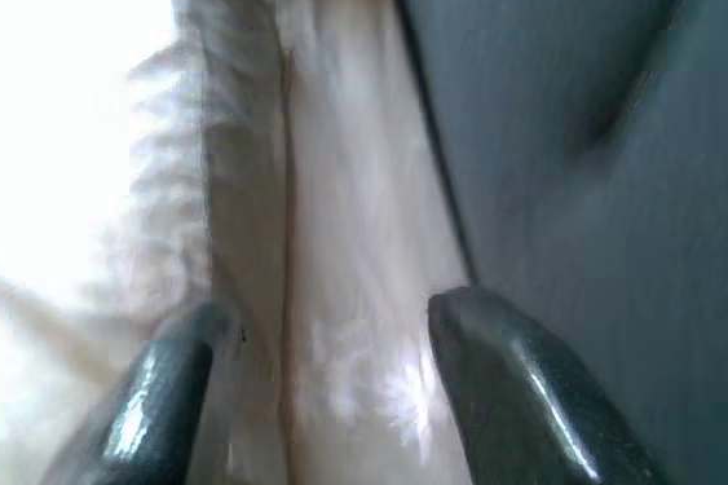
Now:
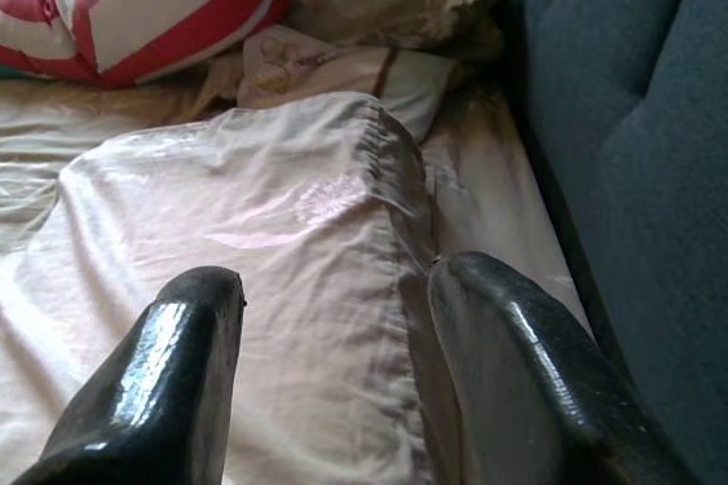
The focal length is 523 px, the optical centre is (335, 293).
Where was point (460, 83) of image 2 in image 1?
out of view
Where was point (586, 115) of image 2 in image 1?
out of view
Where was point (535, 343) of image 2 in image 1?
on the gripper
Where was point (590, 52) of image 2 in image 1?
out of view
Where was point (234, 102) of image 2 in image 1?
out of view
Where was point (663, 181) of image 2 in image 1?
out of view
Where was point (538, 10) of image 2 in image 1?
out of view
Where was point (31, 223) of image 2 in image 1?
out of view
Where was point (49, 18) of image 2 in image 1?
out of view
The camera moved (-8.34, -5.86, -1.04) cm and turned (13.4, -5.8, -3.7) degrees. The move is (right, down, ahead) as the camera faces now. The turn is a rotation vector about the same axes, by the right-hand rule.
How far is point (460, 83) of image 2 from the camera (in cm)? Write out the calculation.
In image 1: out of view, so can't triangulate
Depth by eye ≈ 74.3 cm
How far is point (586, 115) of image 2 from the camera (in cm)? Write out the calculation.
In image 1: out of view, so can't triangulate
Depth by eye ≈ 45.7 cm
